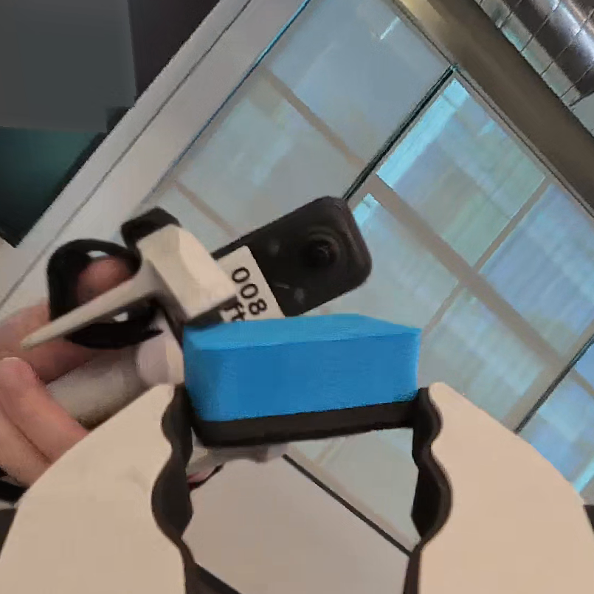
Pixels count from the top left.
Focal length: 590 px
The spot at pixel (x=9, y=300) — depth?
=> 2.76 m.
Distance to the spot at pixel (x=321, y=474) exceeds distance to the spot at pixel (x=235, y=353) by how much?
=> 2.92 m.
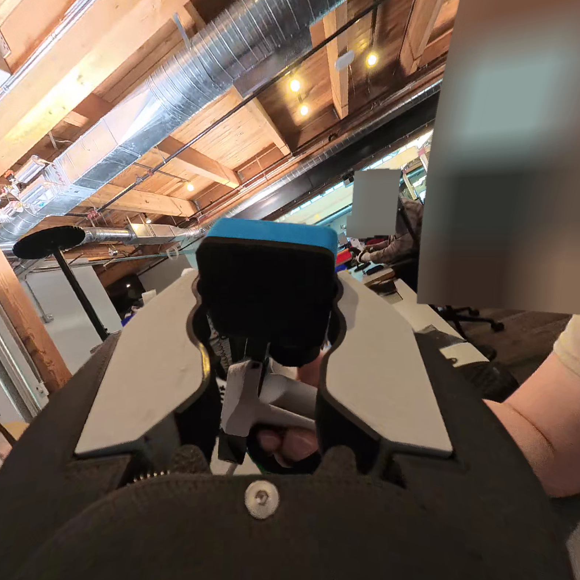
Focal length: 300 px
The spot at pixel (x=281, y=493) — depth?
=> 0.05 m.
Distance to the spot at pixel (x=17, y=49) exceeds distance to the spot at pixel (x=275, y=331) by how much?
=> 1.84 m.
